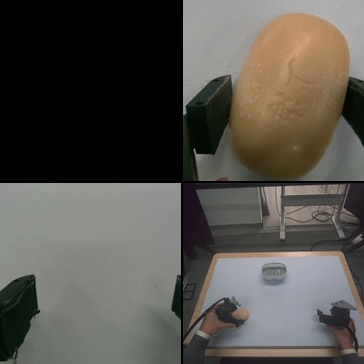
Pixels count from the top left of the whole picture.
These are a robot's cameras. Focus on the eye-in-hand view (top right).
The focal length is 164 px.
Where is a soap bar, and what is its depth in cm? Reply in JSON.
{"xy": [289, 93], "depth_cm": 7.1}
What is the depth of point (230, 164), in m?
0.10
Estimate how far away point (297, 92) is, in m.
0.07
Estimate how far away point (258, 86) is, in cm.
7.5
